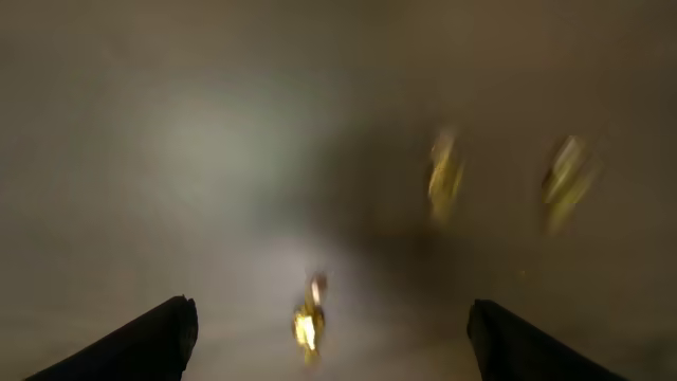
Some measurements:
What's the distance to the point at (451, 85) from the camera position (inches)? That's 9.2 in.
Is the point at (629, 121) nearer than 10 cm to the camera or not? No.
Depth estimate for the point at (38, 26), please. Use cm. Its depth is about 22.4 cm.
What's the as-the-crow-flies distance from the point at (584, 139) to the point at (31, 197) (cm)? It comes to 37.9 cm.
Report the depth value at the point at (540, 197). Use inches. 9.5 in from the camera.
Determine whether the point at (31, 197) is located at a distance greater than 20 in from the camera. No.
